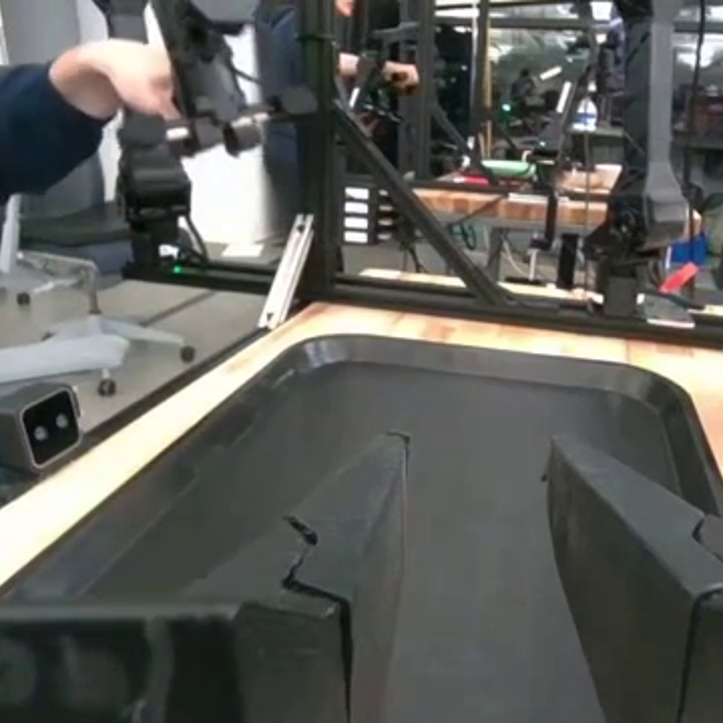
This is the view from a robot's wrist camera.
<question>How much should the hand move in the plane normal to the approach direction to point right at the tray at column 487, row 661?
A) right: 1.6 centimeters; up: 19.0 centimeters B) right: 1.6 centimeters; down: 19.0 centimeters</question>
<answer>B</answer>
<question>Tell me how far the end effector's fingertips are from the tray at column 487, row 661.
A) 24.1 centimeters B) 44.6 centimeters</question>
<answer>A</answer>
